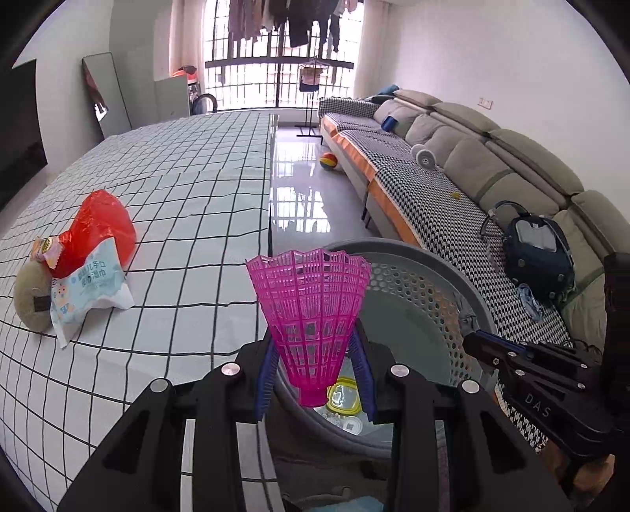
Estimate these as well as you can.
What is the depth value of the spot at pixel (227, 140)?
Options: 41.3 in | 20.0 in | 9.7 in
20.0 in
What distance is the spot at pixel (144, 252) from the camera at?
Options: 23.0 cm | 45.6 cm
23.0 cm
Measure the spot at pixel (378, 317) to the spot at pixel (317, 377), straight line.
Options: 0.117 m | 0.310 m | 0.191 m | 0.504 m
0.310 m
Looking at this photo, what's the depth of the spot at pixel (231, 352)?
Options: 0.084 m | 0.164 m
0.164 m
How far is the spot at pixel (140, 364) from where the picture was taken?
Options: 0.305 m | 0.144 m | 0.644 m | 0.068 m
0.144 m
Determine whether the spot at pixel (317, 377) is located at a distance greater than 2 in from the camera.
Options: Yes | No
Yes
